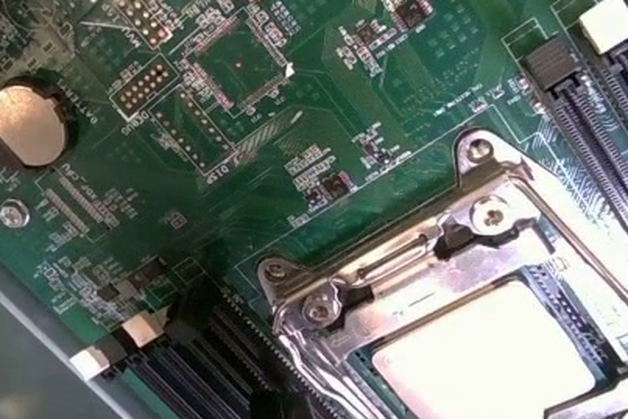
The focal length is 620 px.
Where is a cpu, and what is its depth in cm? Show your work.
Position in the image: (482, 363)
Endpoints: (411, 410), (563, 331)
Span in the image = √((563 − 411)² + (410 − 331)²) = 171 px
Physical span ≈ 4.2 cm
Depth = focal length × physical span / span in the image = 620 × 4.2 / 171 = 15.2 cm
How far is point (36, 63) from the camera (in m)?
0.14
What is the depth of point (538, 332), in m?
0.14
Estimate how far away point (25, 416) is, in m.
0.17
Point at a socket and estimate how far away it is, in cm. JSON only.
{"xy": [482, 309], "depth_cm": 14.2}
